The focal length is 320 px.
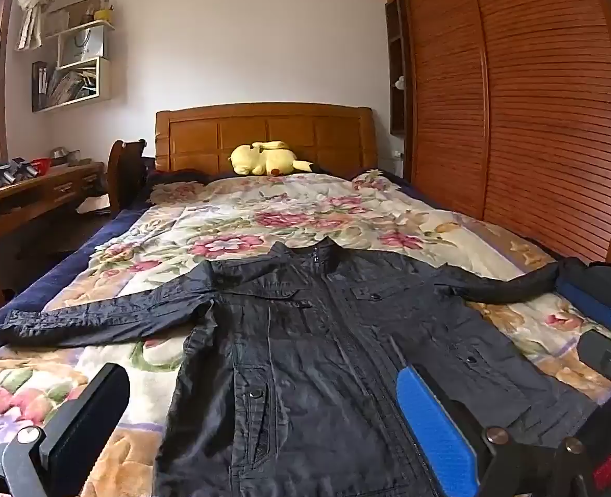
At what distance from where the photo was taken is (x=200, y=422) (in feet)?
0.927

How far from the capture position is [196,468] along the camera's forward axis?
21.5 cm

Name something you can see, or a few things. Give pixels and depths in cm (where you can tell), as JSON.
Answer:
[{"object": "dark navy jacket", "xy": [301, 387], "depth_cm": 35.2}, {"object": "floral bedspread", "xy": [218, 220], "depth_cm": 114.8}, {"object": "yellow plush toy", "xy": [267, 158], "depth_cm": 180.1}, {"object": "slatted wardrobe", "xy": [531, 100]}]

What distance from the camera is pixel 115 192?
3.944ft

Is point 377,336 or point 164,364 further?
point 377,336

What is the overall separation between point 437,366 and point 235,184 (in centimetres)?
146.1

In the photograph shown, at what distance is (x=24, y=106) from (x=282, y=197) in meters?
1.754

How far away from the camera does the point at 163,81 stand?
5.707 ft

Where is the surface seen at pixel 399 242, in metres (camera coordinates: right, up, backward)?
(0.278, 0.020, -0.920)

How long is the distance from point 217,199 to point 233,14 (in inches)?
52.39

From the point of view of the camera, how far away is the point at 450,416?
74 mm

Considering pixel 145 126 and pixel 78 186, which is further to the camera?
pixel 145 126

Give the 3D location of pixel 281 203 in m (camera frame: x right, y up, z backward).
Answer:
(-0.111, 0.211, -1.481)

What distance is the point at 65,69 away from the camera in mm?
1375

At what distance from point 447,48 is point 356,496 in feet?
5.572

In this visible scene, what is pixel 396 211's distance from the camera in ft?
4.022

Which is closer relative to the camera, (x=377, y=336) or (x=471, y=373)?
(x=471, y=373)

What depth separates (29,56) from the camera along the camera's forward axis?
1181 mm
